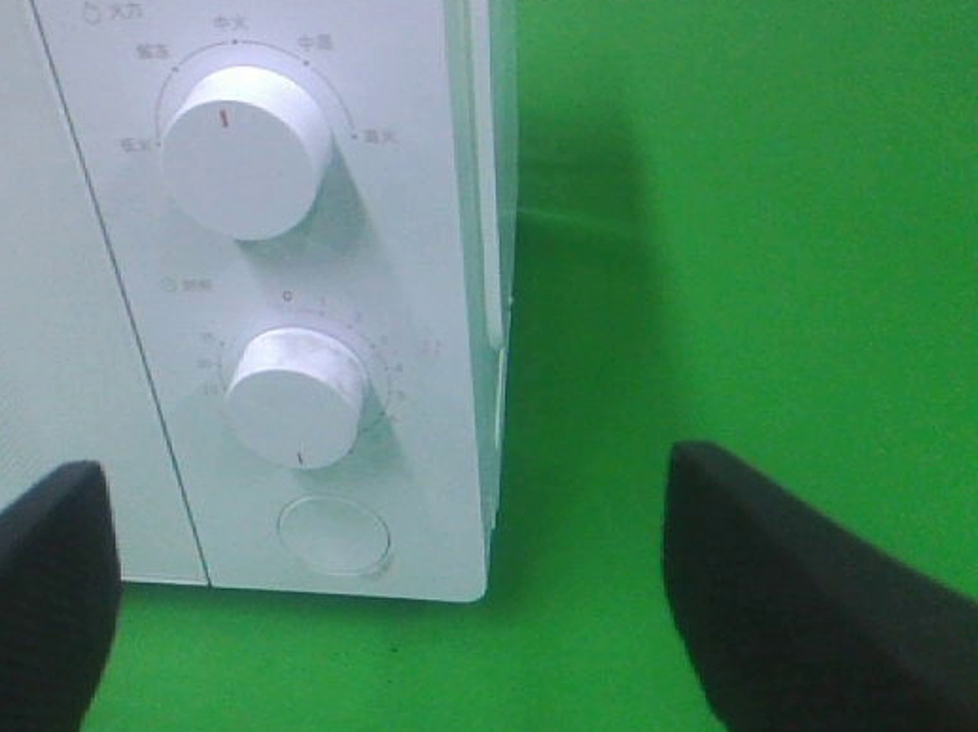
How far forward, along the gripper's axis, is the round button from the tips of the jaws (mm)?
139 mm
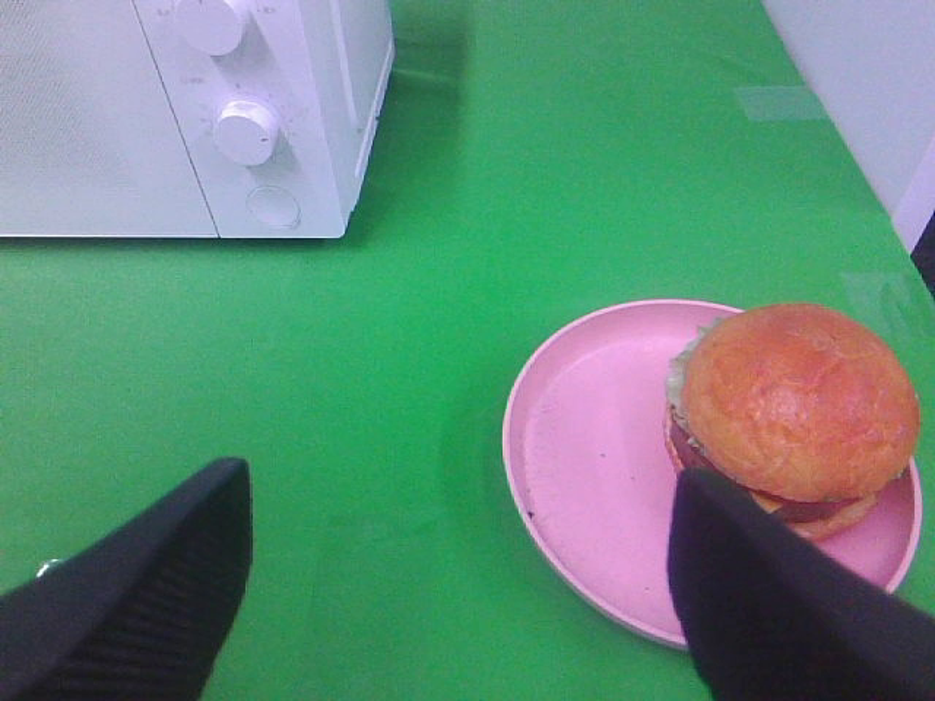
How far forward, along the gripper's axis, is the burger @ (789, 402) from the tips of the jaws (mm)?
173 mm
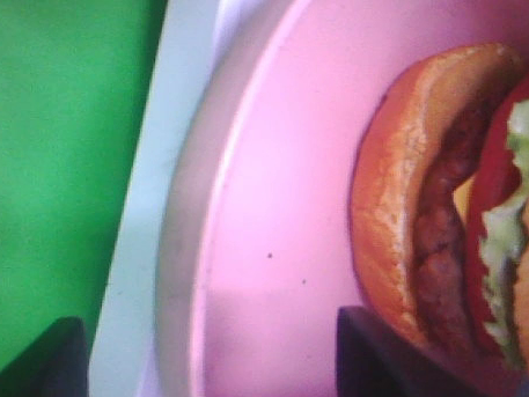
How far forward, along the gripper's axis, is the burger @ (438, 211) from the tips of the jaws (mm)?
67 mm
